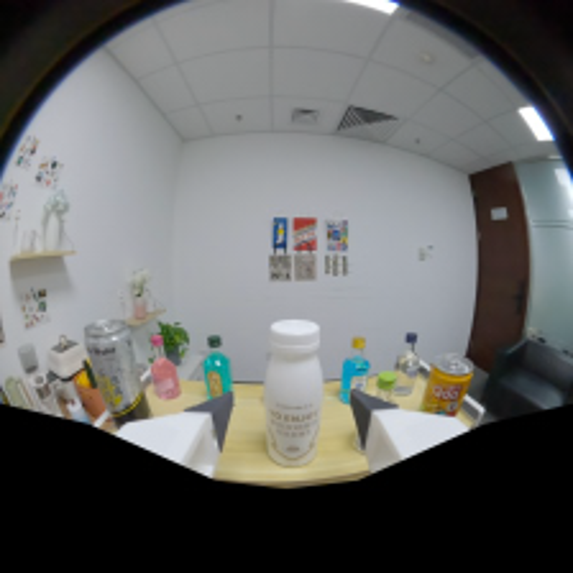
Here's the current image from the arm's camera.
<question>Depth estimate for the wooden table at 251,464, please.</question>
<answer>17.3 centimetres</answer>
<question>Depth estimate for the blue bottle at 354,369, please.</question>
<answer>27.5 centimetres</answer>
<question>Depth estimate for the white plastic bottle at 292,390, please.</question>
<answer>16.0 centimetres</answer>
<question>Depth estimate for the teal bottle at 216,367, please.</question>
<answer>26.9 centimetres</answer>
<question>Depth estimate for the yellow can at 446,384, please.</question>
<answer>16.9 centimetres</answer>
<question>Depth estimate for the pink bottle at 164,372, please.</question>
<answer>27.1 centimetres</answer>
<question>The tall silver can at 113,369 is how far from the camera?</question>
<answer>14.8 centimetres</answer>
